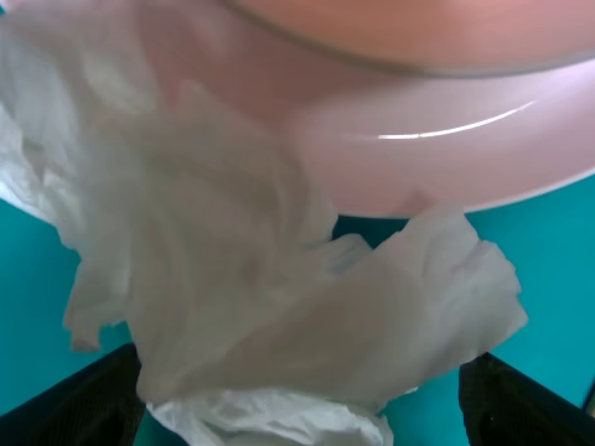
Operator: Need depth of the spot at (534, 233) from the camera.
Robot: 0.118 m
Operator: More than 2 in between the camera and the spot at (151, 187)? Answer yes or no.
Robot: yes
